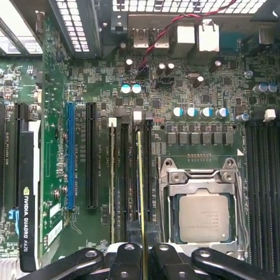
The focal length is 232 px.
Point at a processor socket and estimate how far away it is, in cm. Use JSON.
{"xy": [202, 216], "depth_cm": 19.8}
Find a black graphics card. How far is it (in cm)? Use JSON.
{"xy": [26, 204], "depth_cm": 13.2}
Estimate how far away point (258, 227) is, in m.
0.204
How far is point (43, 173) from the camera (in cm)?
13.3
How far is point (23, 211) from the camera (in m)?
0.132
